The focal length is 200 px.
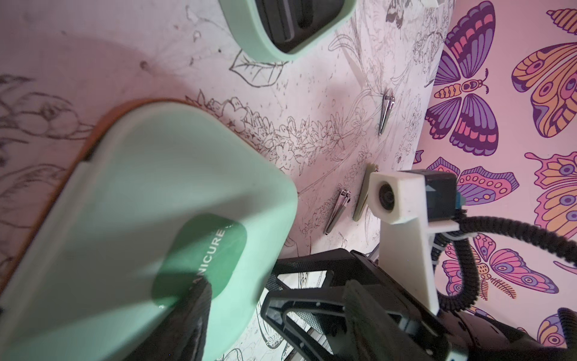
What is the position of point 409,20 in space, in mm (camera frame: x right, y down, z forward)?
(175, -197, 269)

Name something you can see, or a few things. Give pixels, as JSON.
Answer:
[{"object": "closed mint case", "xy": [149, 203]}]

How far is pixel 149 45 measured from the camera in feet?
0.254

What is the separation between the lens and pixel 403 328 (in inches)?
4.62

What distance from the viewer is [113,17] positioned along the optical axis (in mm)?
68

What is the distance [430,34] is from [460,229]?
0.386 meters

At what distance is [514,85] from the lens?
44.0 cm

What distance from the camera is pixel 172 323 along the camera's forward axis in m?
0.068

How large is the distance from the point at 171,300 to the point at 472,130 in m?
0.680

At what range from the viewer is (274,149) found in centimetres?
14.1

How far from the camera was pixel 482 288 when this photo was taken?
52.9 cm

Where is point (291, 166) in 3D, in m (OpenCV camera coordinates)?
(0.010, -0.008, 0.160)

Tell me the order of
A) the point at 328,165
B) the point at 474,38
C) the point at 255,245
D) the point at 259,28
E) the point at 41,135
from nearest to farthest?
the point at 41,135, the point at 259,28, the point at 255,245, the point at 328,165, the point at 474,38

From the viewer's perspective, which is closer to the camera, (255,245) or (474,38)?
(255,245)

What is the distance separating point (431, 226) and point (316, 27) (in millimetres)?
140

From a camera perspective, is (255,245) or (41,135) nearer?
(41,135)

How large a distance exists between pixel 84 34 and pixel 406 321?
0.191 metres

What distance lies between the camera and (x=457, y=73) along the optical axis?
496 mm
